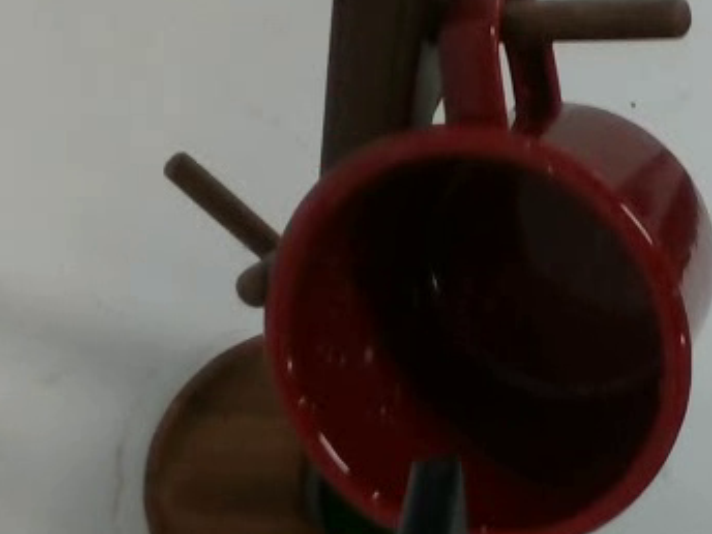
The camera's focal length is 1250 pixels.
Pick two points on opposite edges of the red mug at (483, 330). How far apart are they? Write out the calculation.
Physical span ≈ 12.1 cm
Edges: (357, 506), (633, 124)
Span in the image = √((633 − 357)² + (506 − 124)²) = 471 px
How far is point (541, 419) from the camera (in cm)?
35.2
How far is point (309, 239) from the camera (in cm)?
28.1
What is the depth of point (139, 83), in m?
0.59
